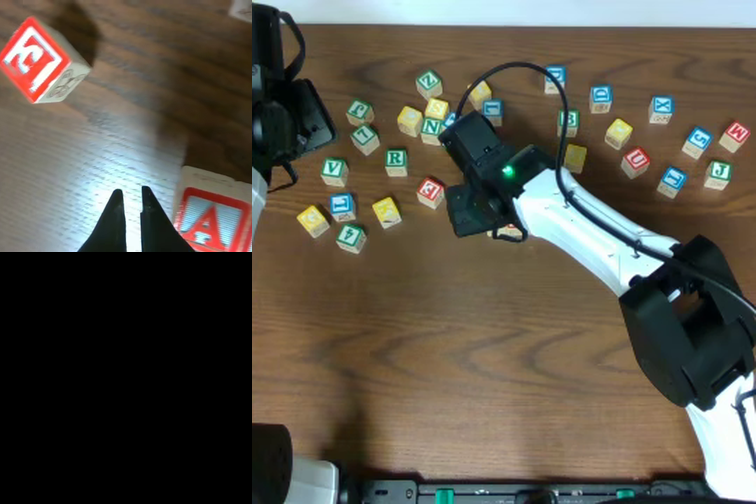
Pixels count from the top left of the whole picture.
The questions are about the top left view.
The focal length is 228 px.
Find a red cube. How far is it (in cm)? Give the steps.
Location: (37, 59)
Edges: (12, 35), (70, 92)
Size in pixels = sqrt((70 - 12)^2 + (92 - 35)^2) = 81 px
Real size ≈ 4.0 cm
Depth = focal length * real size / size in pixels = 228 * 4.0 / 81 = 11.3 cm
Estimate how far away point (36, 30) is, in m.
0.104
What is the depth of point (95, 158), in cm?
13.9
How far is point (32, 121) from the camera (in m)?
0.145
